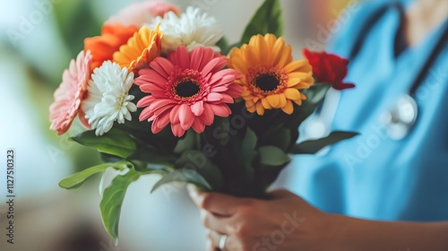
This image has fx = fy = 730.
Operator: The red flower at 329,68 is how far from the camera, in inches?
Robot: 26.5 in
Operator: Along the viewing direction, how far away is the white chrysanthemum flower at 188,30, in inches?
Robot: 25.7 in
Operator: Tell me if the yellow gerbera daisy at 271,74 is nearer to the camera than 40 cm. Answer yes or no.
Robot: No
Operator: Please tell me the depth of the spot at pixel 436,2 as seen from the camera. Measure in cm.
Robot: 87.6 cm
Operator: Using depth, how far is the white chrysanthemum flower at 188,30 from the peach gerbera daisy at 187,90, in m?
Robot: 0.068 m
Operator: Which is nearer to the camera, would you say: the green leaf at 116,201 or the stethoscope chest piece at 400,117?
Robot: The green leaf
